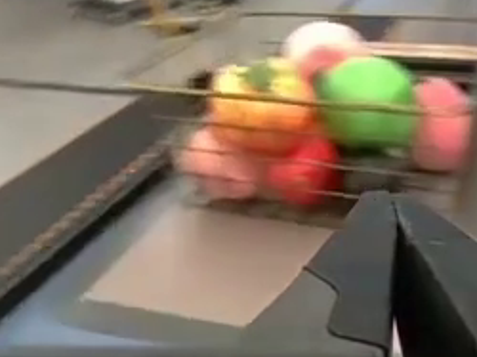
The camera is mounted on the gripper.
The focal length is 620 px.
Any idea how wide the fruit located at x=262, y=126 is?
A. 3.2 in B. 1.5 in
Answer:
A.
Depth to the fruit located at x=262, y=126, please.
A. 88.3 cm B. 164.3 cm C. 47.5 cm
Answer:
C.
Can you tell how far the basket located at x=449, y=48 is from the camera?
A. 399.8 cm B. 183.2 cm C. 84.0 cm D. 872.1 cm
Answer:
C.
